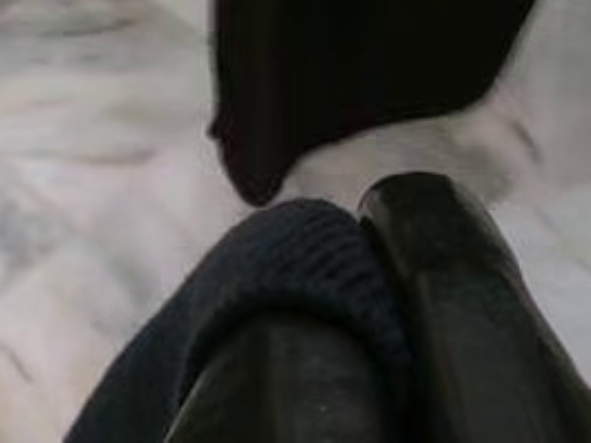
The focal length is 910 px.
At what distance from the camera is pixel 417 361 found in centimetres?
6.6

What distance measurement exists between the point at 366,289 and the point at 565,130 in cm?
108.3

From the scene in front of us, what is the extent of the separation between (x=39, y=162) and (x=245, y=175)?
0.890 ft

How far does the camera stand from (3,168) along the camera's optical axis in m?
1.003

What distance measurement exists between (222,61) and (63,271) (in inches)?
12.00

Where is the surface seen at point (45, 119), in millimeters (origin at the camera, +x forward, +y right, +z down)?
(1051, -289, -118)

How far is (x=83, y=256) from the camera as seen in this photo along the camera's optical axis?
942 mm

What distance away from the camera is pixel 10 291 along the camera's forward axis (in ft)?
2.987

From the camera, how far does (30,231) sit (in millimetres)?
955

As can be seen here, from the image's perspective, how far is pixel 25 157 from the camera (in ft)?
3.334

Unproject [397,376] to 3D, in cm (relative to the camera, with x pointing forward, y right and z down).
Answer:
(6.6, 0.7, 1.1)

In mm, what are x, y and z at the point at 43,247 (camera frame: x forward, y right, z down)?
(945, -264, 27)

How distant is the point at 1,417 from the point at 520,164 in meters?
0.628

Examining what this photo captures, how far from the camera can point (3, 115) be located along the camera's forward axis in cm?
105.2

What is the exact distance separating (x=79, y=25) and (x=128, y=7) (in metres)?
0.070

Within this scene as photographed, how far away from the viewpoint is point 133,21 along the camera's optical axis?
1.165 metres

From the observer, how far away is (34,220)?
3.162 feet
